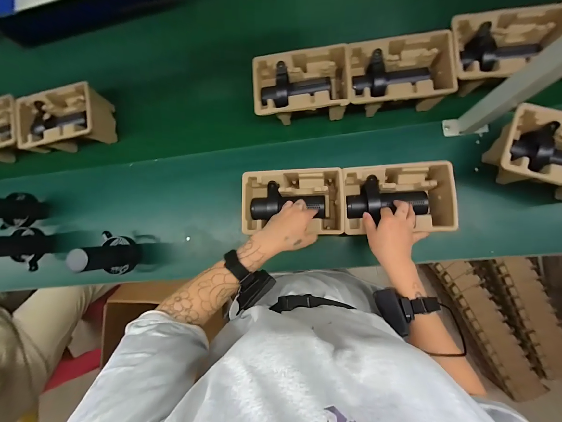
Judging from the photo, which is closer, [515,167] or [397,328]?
[397,328]

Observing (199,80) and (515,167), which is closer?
(515,167)

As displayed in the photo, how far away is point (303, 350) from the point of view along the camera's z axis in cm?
23.8

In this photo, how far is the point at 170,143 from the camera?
0.80 metres

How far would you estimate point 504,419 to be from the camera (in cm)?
27.8

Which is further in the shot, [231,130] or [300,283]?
[231,130]

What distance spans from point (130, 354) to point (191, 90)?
0.76m

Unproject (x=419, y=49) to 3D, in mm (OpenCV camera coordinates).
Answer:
(309, -359, 553)

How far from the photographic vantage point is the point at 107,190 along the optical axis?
0.76 meters

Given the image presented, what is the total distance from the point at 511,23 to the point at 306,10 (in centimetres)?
53.4

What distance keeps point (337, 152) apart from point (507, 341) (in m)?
1.02

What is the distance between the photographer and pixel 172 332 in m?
0.32

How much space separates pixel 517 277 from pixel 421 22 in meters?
1.01

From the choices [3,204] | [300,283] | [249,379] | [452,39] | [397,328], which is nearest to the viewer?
[249,379]

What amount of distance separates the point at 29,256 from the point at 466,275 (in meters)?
1.52

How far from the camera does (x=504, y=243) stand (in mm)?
638

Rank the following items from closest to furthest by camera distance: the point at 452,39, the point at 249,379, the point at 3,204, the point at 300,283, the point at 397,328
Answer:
1. the point at 249,379
2. the point at 397,328
3. the point at 300,283
4. the point at 452,39
5. the point at 3,204

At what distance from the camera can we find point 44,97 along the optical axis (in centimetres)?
67.9

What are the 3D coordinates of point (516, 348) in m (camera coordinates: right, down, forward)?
(0.934, 0.544, 0.984)

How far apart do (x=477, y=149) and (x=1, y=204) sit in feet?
4.05

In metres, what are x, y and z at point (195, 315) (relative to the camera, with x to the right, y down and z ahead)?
(-0.125, 0.153, 0.364)

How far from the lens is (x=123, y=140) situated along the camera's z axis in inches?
30.03

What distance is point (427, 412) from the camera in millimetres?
194
